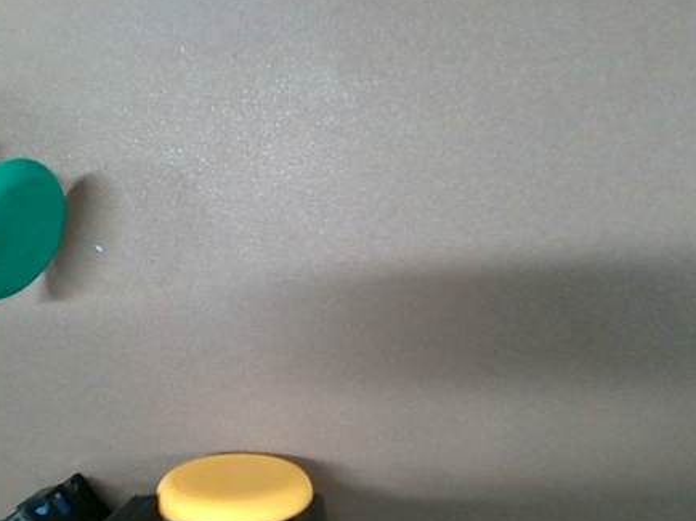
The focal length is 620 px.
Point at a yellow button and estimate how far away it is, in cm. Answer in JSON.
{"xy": [233, 499], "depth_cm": 13.9}
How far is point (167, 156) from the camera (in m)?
0.167
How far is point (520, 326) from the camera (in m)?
0.148
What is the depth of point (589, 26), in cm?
13.9
